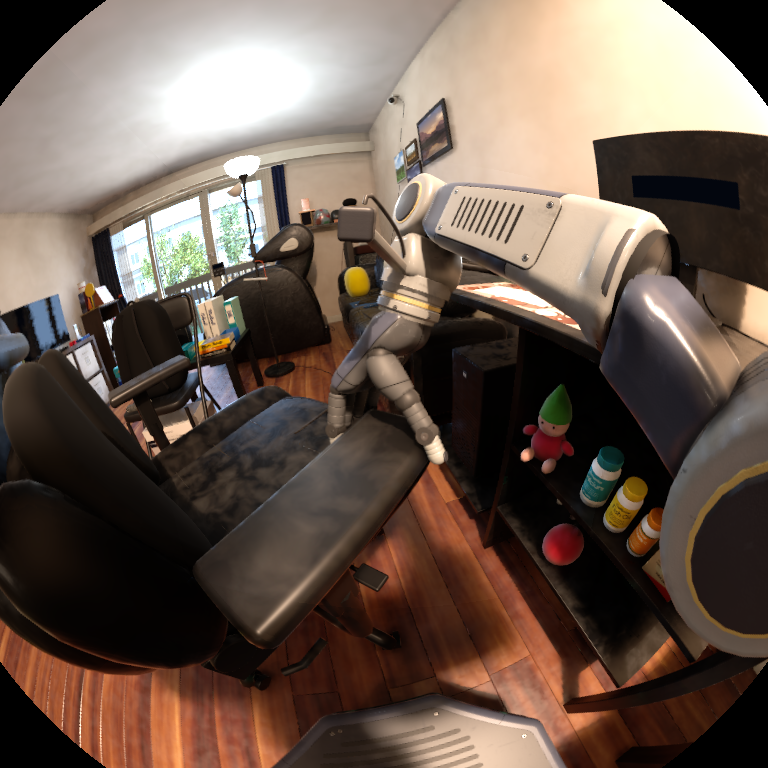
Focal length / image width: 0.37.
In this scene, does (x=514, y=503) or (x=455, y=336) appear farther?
(x=455, y=336)

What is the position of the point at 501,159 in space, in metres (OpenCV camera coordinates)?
(0.542, -1.036, 0.953)

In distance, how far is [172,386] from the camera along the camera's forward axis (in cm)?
100.6

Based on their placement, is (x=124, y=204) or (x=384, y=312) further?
(x=124, y=204)

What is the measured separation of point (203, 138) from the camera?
65.92 inches

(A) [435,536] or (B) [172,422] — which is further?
(B) [172,422]

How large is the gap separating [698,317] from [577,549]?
23.40 inches

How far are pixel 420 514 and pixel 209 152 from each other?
3875 mm

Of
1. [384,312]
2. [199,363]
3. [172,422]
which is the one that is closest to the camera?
[384,312]

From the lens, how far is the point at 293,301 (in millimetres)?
2358

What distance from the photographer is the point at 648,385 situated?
0.217 ft

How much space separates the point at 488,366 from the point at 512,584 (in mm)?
651

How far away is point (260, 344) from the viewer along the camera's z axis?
2.439 m

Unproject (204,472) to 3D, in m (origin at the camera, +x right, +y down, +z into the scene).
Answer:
(-0.386, 0.190, 0.510)

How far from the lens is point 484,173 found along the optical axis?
43.62 inches

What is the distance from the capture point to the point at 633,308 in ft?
0.214

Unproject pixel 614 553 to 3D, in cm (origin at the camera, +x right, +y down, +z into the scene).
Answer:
(35.3, 25.9, 28.0)

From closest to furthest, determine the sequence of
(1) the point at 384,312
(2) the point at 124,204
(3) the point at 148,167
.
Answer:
1. (1) the point at 384,312
2. (3) the point at 148,167
3. (2) the point at 124,204

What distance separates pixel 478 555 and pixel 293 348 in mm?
2293

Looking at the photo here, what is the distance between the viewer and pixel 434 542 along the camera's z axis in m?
0.823

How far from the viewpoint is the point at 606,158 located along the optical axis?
0.421 m

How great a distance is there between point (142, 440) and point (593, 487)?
92.97 inches

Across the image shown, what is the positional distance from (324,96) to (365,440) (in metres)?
2.954
